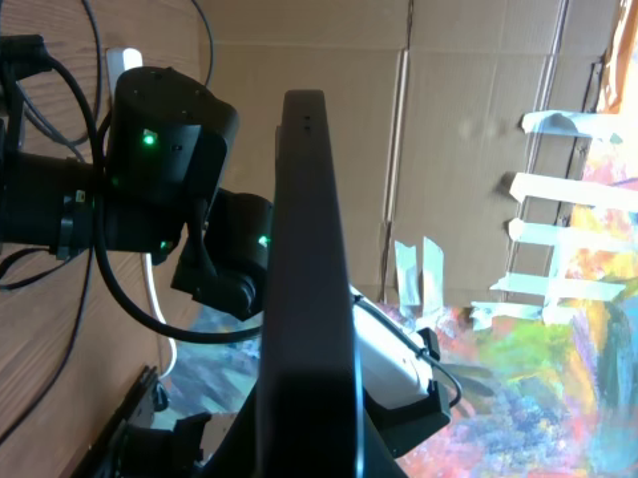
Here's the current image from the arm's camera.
what is distance between the surface at column 637, row 233 and the surface at column 364, row 250
(in centimetres) Reply in plain English.
Answer:
About 64.0 cm apart.
The surface at column 588, row 171 from the surface at column 243, row 189, distance? (in centimetres) Reply in plain English.
Answer:
Around 78.2 cm, point to point.
Find which of the surface at column 75, row 33 and the surface at column 271, row 97 lies farther from the camera. Reply in plain English.
Answer:
the surface at column 271, row 97
Can you tell how far the surface at column 588, row 171 is from the camera? (in centimetres) Reply in plain English.
Answer:
97.4 cm.
Check which of the surface at column 243, row 189 and the surface at column 27, row 347 is farther from the camera. Reply in plain English.
Answer:
It would be the surface at column 243, row 189.
I'd like the distance from the camera to the surface at column 364, row 250. (in centimetres) Reply in plain English.
Answer:
I'd estimate 104.6 cm.
Say how far the surface at column 75, row 33 is from the surface at column 27, row 347. (in centimetres) Reply in plain English.
Answer:
It comes to 34.5 cm.
Please report the distance between the lens and the surface at column 637, row 233. (in centimetres) Reply in plain English.
Answer:
Roughly 101.9 cm from the viewpoint.
